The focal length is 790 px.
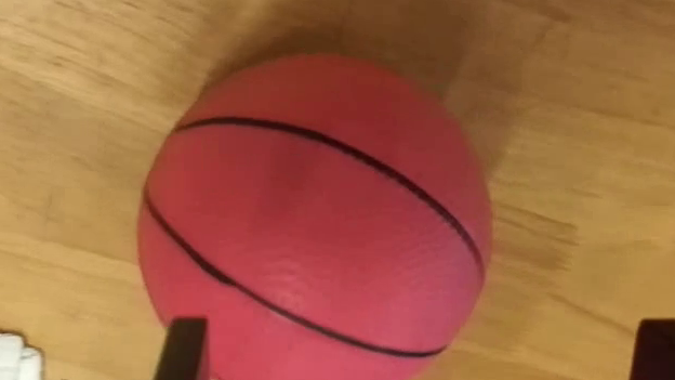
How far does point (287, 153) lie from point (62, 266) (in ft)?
0.53

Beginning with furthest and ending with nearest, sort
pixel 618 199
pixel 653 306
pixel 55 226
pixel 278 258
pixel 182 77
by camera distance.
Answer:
pixel 653 306 > pixel 618 199 > pixel 55 226 > pixel 182 77 > pixel 278 258

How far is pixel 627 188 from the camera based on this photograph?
1.150ft

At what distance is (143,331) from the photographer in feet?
1.18

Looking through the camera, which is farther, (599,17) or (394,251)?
(599,17)

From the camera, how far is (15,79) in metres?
0.30

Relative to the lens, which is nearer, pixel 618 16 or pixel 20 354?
pixel 618 16

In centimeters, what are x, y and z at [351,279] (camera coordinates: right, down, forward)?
(0.4, 2.5, 22.3)

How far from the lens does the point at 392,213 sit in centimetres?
22.6

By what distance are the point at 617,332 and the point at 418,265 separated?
0.20m

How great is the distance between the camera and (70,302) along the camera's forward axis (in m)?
0.35

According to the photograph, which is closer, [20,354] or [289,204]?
[289,204]

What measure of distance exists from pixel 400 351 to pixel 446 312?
18 mm

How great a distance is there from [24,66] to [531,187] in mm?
212

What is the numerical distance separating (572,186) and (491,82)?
0.06 metres

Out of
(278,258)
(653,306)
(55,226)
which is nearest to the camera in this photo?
(278,258)

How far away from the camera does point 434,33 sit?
31.1 cm

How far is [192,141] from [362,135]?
0.169 feet

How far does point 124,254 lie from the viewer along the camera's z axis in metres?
0.34

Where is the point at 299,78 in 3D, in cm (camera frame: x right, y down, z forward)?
(-1.2, -3.4, 24.5)

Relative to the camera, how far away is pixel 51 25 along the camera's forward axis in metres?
0.29

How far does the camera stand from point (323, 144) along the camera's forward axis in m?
0.23

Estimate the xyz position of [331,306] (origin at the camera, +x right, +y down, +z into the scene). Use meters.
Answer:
(-0.002, 0.033, 0.223)
